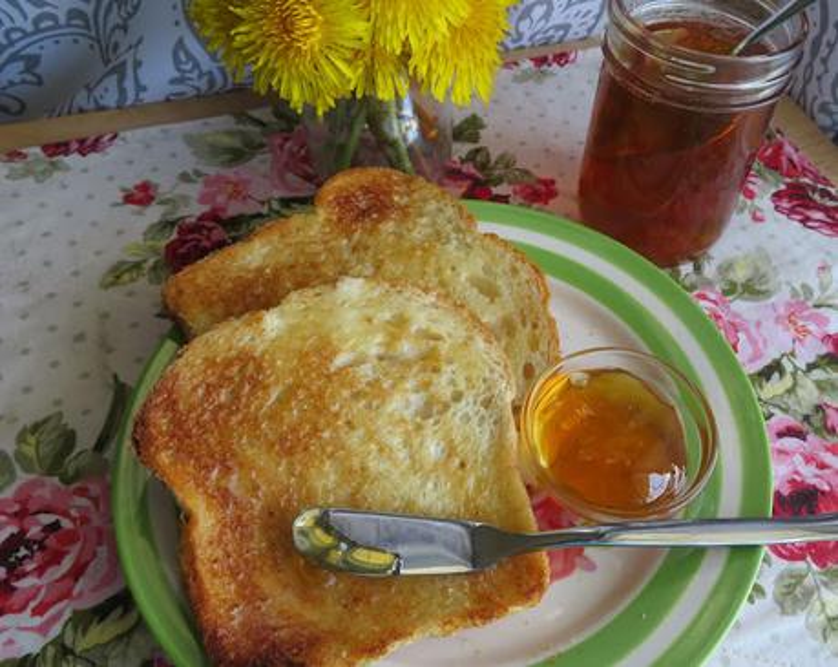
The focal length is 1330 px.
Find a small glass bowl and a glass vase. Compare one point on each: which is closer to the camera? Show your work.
Small glass bowl: pixel (667, 391), depth ~ 45.7 cm
Glass vase: pixel (382, 136), depth ~ 50.7 cm
Depths: 45.7 < 50.7
Closer: small glass bowl
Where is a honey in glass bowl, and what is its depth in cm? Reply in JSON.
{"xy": [618, 435], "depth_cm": 44.7}
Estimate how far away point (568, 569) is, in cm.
43.7
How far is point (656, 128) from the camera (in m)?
0.481
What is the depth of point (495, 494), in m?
0.432
